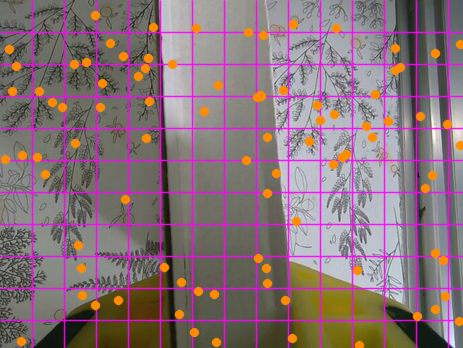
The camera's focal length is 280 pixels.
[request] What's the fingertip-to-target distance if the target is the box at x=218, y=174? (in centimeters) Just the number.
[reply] 4.5
